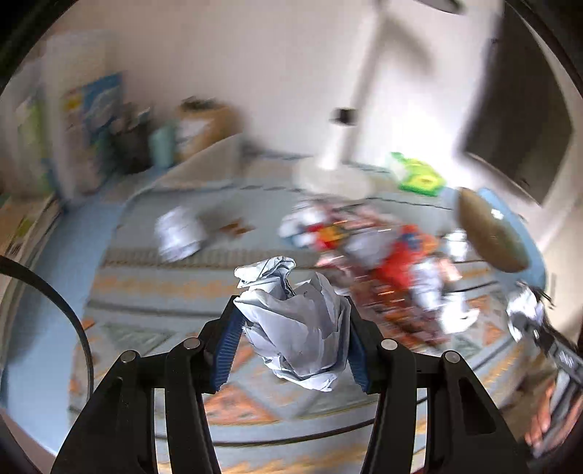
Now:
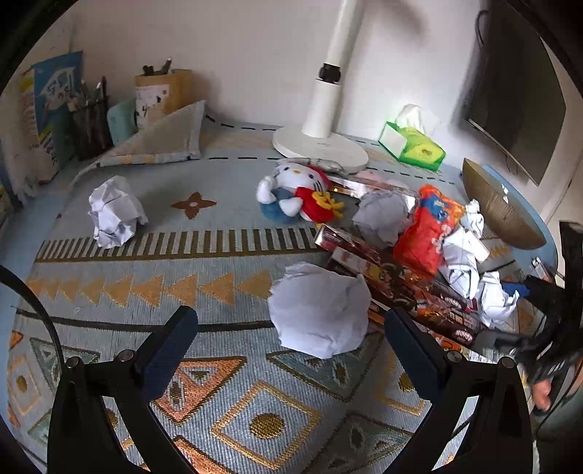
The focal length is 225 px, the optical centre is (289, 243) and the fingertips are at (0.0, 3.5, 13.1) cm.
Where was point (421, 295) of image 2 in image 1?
[389, 304]
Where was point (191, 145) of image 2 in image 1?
[229, 175]
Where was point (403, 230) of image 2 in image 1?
[386, 257]
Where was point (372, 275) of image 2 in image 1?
[360, 287]
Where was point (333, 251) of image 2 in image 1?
[335, 270]
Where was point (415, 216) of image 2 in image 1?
[396, 247]
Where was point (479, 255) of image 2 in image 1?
[449, 278]
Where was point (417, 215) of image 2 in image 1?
[397, 247]
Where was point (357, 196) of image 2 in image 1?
[356, 228]
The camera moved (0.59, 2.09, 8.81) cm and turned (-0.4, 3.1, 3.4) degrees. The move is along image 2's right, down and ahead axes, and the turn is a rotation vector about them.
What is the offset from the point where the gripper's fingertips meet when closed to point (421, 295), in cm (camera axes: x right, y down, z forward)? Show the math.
Same point in image 1: (389, 304)
Lens distortion: too large to triangulate
Depth ~ 14.7 cm
Right of the camera ~ 10.1 cm
Down from the camera ~ 3.9 cm
Offset = (right, down, depth) - fingertips = (10.1, 3.9, 14.7) - (0.0, 3.5, 13.1) = (10.1, 0.4, 1.6) cm
Between the fingers? no
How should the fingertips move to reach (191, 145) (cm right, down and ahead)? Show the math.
Same point in image 1: (229, 175)
Lens distortion: too large to triangulate
Depth ~ 26.1 cm
Right of the camera ~ -13.1 cm
Down from the camera ~ -13.1 cm
Offset = (right, down, depth) - fingertips = (-13.1, -13.1, 26.1) - (0.0, 3.5, 13.1) = (-13.1, -16.6, 13.0) cm
Between the fingers? no
